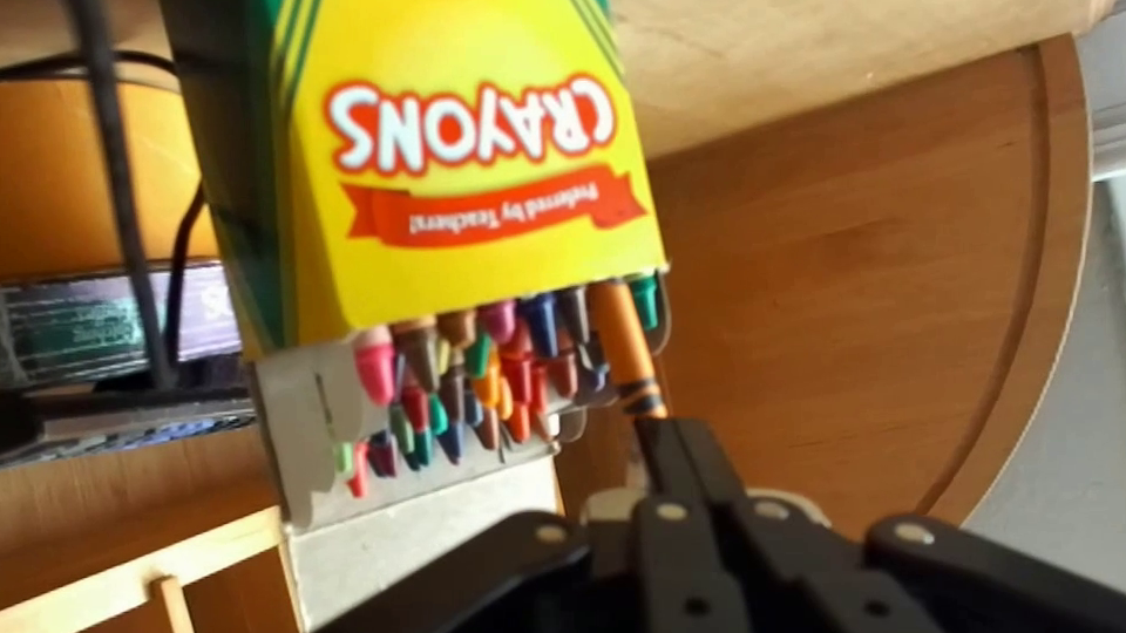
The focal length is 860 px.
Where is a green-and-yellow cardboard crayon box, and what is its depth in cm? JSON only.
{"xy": [406, 96], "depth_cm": 14.6}
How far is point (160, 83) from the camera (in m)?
0.231
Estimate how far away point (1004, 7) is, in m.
0.366
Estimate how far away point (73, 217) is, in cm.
20.7
